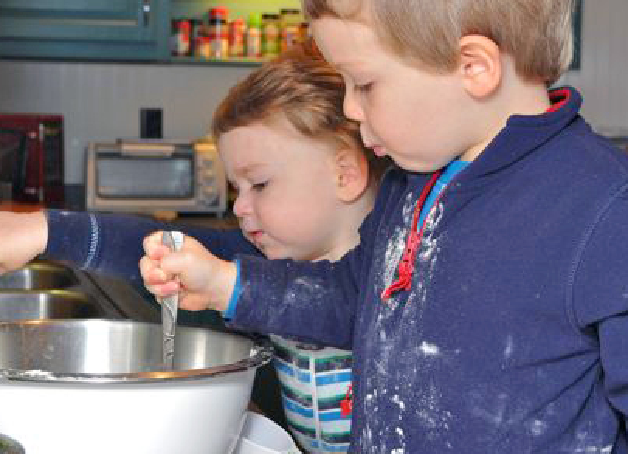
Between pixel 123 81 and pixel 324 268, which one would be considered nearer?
pixel 324 268

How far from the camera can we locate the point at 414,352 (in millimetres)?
986

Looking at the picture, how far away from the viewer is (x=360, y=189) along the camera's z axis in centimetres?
143

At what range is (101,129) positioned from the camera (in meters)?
4.23

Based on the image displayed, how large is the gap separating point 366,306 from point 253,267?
0.43 feet

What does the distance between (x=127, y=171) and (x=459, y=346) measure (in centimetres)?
298

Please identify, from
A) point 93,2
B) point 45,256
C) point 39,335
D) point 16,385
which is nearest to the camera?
point 16,385

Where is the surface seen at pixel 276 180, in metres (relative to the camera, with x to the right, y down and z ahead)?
(-0.04, -0.05, 1.42)

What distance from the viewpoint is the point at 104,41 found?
12.9 ft

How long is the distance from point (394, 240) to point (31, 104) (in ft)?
10.7

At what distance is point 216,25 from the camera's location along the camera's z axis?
13.7 ft

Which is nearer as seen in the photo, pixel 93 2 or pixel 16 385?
pixel 16 385

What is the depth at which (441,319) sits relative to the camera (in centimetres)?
97

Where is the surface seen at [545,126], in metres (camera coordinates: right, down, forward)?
(0.18, -0.08, 0.97)

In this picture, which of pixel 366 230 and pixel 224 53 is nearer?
pixel 366 230

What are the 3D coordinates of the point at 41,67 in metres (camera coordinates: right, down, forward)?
(-0.89, -0.52, 4.16)

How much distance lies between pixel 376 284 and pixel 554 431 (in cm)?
21

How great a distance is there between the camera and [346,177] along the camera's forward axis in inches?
56.4

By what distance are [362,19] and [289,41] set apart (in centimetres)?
319

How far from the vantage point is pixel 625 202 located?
3.00 ft

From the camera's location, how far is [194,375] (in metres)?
0.86

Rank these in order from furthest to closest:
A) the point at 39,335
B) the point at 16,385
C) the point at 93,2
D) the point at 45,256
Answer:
the point at 93,2 > the point at 45,256 > the point at 39,335 > the point at 16,385

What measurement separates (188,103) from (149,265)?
10.7ft
